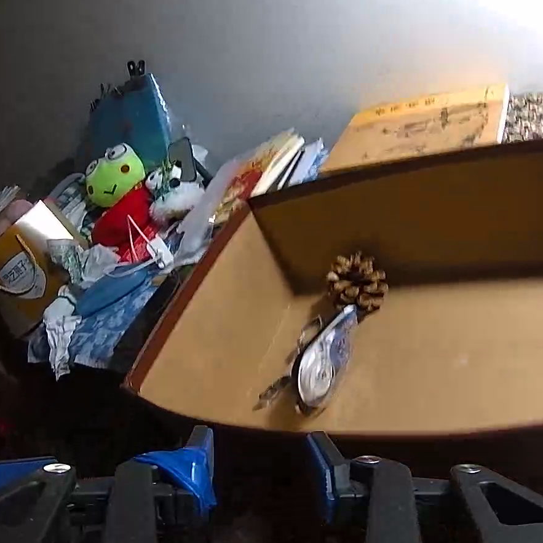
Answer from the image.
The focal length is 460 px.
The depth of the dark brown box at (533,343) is 10.5 inches.
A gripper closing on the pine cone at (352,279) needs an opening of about 1.8 inches.
